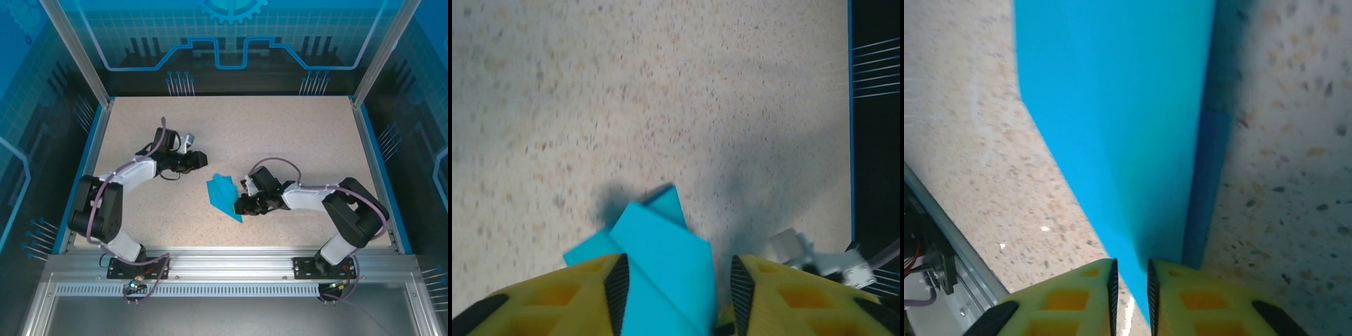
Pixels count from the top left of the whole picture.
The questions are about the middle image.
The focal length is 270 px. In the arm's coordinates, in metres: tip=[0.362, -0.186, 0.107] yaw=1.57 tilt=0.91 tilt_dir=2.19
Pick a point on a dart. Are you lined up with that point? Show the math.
Dart: at (662, 258)
Going straight down, the gripper lands at: (562, 224)
Offset right in the picture ≈ 0.070 m
Offset up in the picture ≈ -0.034 m
Picture right, in the arm's axes = (cos(yaw), sin(yaw)) = (cos(1.57), sin(1.57)) = (0.001, 1.000)
Picture up, in the arm's axes = (-sin(yaw), cos(yaw)) = (-1.000, 0.001)
Move = offset right × picture right + offset up × picture up = 0.070 × (0.001, 1.000) + (-0.034) × (-1.000, 0.001) = (0.034, 0.070) m
New position = tip + move = (0.362, -0.186) + (0.034, 0.070) = (0.396, -0.116) m
Distance to move = √(0.034² + 0.070²) = 0.078 m
Lined up (within 0.02 m)? 0.078 ≥ 0.02, so no
